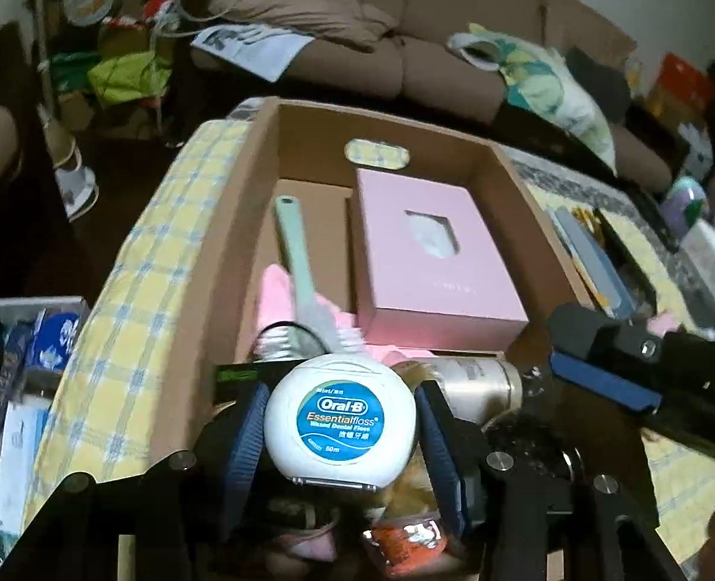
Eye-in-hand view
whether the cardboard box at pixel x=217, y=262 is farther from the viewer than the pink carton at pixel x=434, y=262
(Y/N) N.
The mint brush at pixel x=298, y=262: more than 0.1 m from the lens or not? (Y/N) Y.
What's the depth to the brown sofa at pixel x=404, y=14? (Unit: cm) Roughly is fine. 118 cm.
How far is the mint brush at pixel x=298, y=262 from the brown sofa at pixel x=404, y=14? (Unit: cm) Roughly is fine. 143 cm.
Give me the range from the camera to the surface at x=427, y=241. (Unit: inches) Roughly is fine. 11 in.
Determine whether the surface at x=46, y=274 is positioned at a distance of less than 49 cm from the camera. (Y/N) N.
